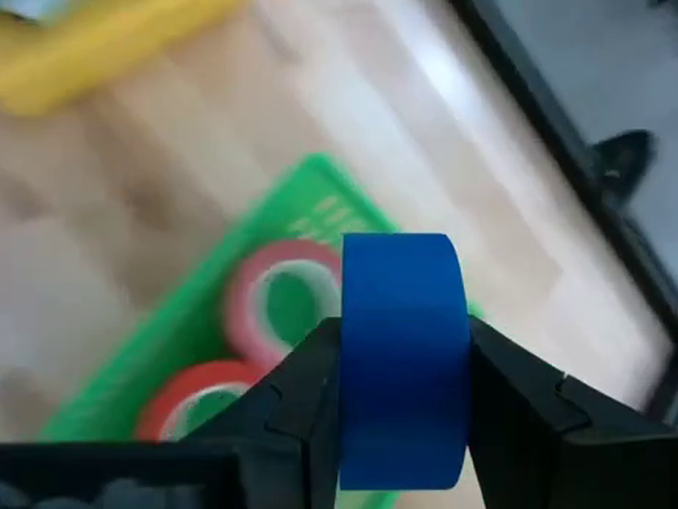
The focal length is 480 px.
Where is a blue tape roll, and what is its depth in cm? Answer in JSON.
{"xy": [404, 308], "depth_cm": 9.5}
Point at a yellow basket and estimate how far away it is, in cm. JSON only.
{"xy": [33, 65], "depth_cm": 15.0}
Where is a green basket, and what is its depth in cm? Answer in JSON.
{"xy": [313, 207], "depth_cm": 24.8}
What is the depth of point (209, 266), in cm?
21.9
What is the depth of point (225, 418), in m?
0.064
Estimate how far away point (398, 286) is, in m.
0.098
